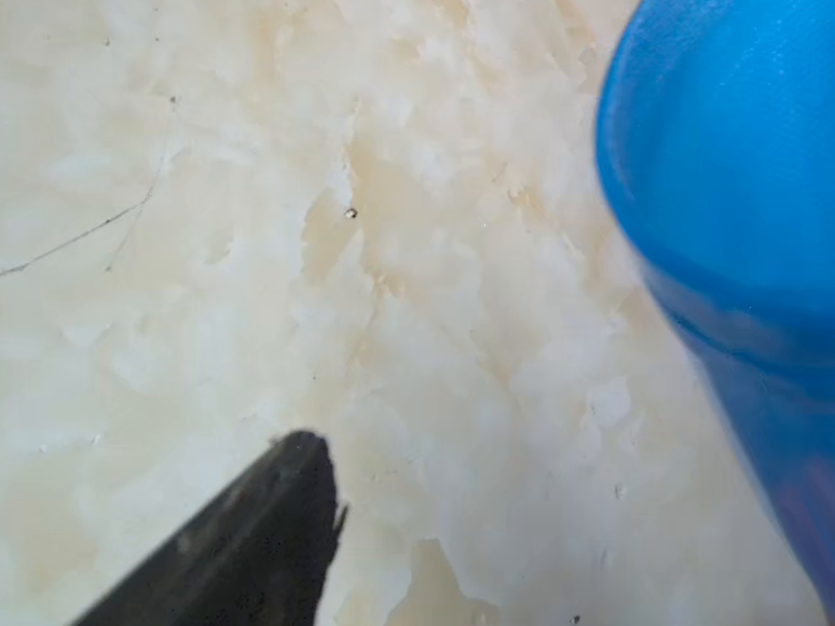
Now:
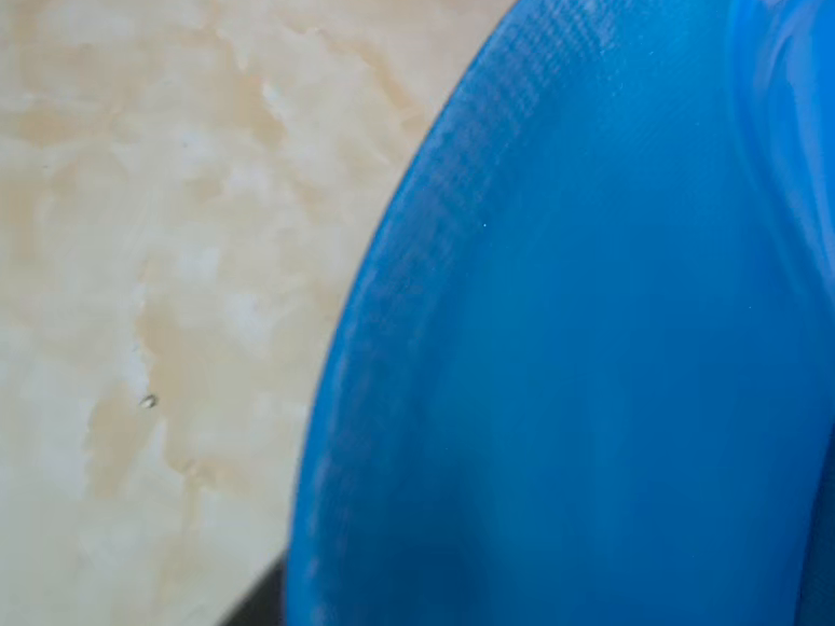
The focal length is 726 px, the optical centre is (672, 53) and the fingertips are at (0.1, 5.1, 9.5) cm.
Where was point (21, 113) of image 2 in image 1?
out of view
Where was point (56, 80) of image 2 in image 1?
out of view
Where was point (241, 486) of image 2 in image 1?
[416, 301]
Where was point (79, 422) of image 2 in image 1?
[298, 216]
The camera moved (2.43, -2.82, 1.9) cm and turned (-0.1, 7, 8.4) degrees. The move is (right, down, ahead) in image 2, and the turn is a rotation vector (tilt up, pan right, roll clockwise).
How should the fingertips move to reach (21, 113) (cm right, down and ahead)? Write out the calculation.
Same point in image 1: out of view, so can't triangulate
Estimated depth ~ 24.0 cm
Right of the camera = (x - centre x) * depth / focal length = (21 - 672) * 24.0 / 726 = -21.5 cm
Down from the camera = (y - centre y) * depth / focal length = (113 - 53) * 24.0 / 726 = 2.0 cm
Offset = (right, down, depth) - fingertips = (-21.5, 2.0, 24.0) - (0.1, 5.1, 9.5) = (-21.6, -3.1, 14.5) cm
Between the fingers? no
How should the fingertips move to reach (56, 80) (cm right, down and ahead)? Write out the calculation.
Same point in image 1: out of view, so can't triangulate
Estimated depth ~ 25.0 cm
Right of the camera = (x - centre x) * depth / focal length = (56 - 672) * 25.0 / 726 = -21.2 cm
Down from the camera = (y - centre y) * depth / focal length = (80 - 53) * 25.0 / 726 = 0.9 cm
Offset = (right, down, depth) - fingertips = (-21.2, 0.9, 25.0) - (0.1, 5.1, 9.5) = (-21.3, -4.2, 15.5) cm
Between the fingers? no
